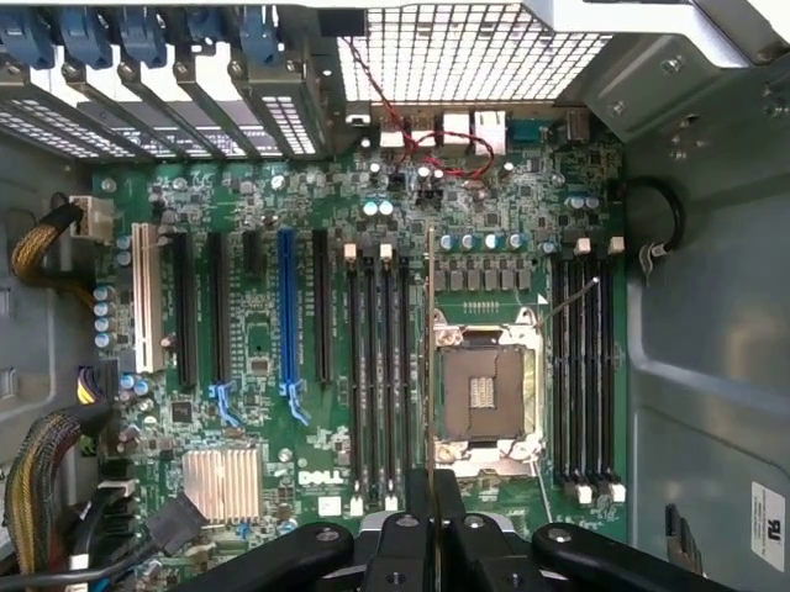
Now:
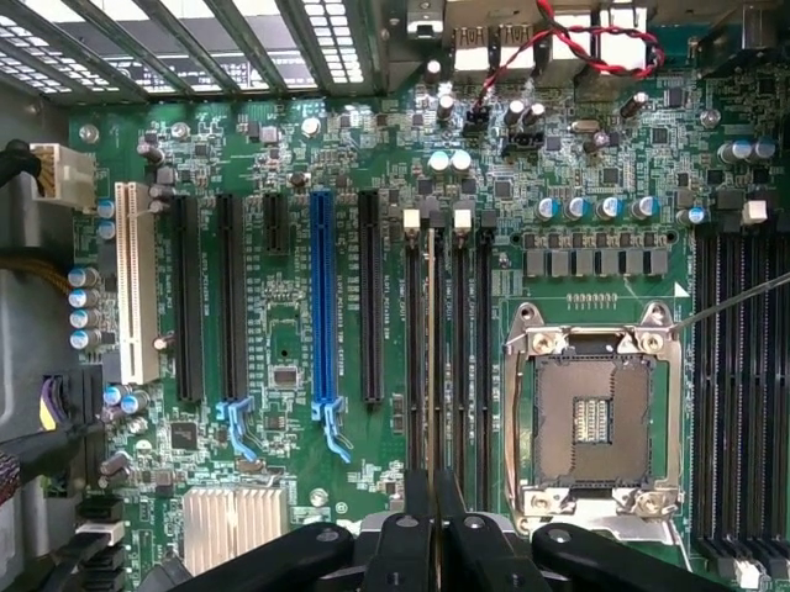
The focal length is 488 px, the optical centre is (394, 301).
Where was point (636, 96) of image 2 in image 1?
[505, 166]
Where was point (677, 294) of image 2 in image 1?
[539, 301]
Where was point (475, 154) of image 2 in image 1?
[397, 203]
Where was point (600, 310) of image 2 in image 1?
[487, 313]
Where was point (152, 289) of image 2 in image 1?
[159, 301]
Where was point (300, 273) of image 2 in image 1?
[270, 288]
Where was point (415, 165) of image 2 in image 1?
[354, 211]
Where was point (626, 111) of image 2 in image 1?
[502, 174]
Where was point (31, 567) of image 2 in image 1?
[65, 514]
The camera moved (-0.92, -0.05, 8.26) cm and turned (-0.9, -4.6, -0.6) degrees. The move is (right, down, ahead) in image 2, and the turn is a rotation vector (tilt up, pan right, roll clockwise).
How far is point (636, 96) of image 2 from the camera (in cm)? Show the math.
Match in image 1: (505, 166)
Lens distortion: small
With the camera's turn undone = (505, 166) rotated by (0.9, 4.6, 0.6) degrees = (549, 156)
Shift in x = 549 − 636 = -87 px
Pixels from centre = 549 − 394 = 155 px
Depth = (focal length × move right − pixels from centre × move ahead) / shift = (488 × (-0.92) − 155 × 8.26) / (-87) = (-448.96 − 1280.3) / (-87) = -1729.26 / (-87) = 19.9 cm
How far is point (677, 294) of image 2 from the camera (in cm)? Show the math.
Match in image 1: (539, 301)
Lens distortion: small
With the camera's turn undone = (539, 301) rotated by (0.9, 4.6, 0.6) degrees = (583, 295)
Shift in x = 583 − 677 = -94 px
Pixels from centre = 583 − 394 = 189 px
Depth = (focal length × move right − pixels from centre × move ahead) / shift = (488 × (-0.92) − 189 × 8.26) / (-94) = (-448.96 − 1561.14) / (-94) = -2010.1 / (-94) = 21.4 cm
